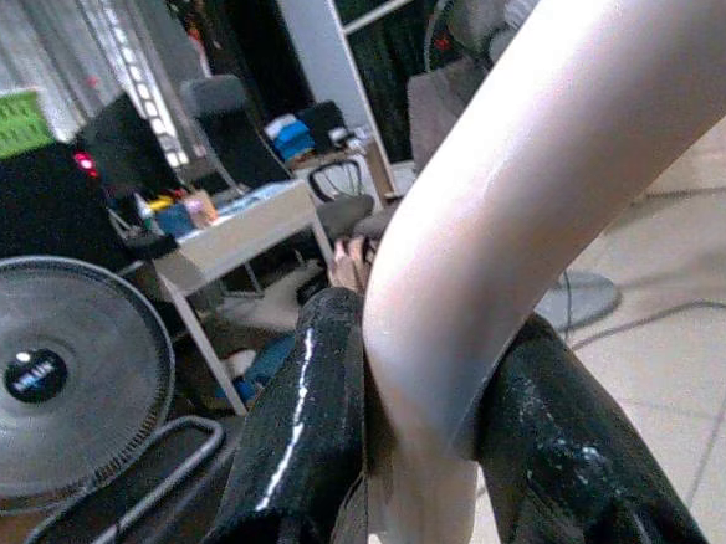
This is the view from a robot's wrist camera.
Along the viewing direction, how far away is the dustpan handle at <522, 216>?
6.0 cm
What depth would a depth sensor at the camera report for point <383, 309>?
6.8 cm
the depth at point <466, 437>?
7.4 cm
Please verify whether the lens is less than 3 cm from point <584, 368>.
no
